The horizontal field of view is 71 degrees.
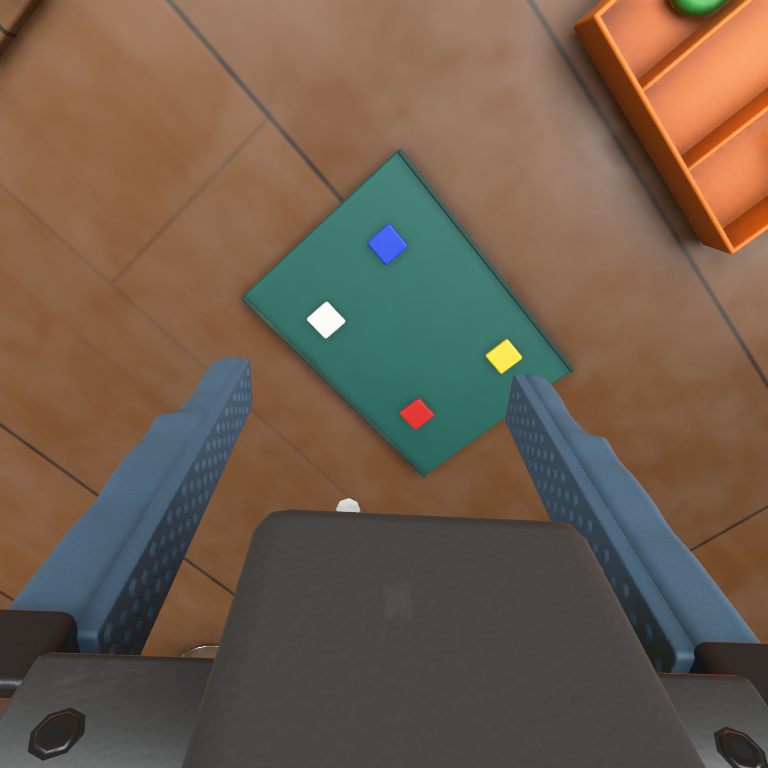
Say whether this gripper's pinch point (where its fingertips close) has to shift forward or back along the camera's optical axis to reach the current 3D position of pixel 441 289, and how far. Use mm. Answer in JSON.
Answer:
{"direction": "forward", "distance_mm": 163}

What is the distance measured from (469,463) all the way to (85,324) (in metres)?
0.278

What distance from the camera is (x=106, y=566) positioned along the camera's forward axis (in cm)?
8.3

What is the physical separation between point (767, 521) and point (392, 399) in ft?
1.050

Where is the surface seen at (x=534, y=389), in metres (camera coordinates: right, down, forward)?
(0.044, 0.002, 0.156)

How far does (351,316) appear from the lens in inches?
13.30

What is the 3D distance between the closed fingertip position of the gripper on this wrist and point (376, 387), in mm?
191

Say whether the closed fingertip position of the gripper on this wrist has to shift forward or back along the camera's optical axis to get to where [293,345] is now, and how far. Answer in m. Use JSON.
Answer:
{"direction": "forward", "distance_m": 0.175}

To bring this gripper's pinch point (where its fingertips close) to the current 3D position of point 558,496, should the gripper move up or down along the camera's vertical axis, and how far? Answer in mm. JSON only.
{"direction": "down", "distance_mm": 24}

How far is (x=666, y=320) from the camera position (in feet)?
1.146

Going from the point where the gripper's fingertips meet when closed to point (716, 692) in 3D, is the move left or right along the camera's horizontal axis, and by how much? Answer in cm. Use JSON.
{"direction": "right", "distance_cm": 3.8}

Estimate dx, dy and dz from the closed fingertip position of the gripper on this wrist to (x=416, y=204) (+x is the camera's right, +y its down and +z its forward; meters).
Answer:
(0.020, -0.106, 0.141)

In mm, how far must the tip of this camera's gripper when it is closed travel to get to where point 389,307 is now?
174

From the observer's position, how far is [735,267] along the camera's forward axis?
0.335 m

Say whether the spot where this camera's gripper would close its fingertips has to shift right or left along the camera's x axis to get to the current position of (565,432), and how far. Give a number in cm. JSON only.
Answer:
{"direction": "right", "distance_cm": 4.6}

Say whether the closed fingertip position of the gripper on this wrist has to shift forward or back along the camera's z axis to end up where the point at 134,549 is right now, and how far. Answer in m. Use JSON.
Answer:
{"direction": "back", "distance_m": 0.081}

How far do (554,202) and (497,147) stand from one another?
47 millimetres

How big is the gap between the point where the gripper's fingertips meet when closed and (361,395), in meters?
0.194

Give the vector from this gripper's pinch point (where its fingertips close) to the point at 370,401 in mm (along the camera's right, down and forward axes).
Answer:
(-8, 10, 195)

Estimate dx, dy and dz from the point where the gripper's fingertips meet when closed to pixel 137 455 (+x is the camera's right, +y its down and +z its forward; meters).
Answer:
(-0.050, 0.013, -0.058)
